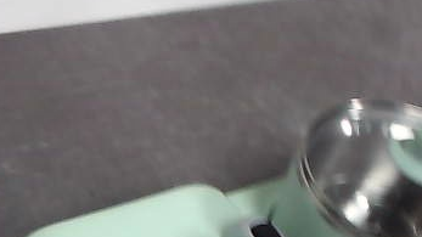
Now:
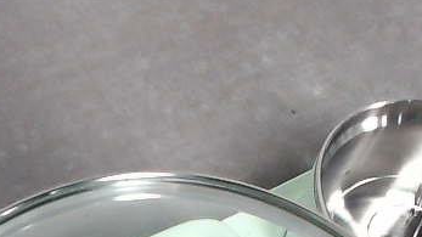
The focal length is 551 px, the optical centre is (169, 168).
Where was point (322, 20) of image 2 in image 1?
[310, 80]
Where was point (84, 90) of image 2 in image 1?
[101, 109]
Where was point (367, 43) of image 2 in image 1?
[348, 101]
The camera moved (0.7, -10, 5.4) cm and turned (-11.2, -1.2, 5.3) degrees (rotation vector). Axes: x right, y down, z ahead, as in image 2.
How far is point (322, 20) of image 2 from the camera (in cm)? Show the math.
In image 1: (310, 80)
Lens distortion: small
With the camera's turn undone = (310, 80) rotated by (11.2, 1.2, -5.3) degrees = (316, -51)
Parallax in y = -51 - 20 = -71 px
Pixels from centre = -51 - 168 = -219 px
Depth = (focal length * move down - pixels from centre * move ahead) / parallax = (551 * (-10) - (-219) * 5.4) / (-71) = (-5510 - (-1182.6)) / (-71) = -4327.4 / (-71) = 60.9 cm
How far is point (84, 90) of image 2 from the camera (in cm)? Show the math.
In image 1: (101, 109)
Lens distortion: small
With the camera's turn undone = (101, 109) rotated by (11.2, 1.2, -5.3) degrees = (100, 3)
Parallax in y = 3 - 90 = -87 px
Pixels from centre = 3 - 168 = -165 px
Depth = (focal length * move down - pixels from centre * move ahead) / parallax = (551 * (-10) - (-165) * 5.4) / (-87) = (-5510 - (-891)) / (-87) = -4619 / (-87) = 53.1 cm
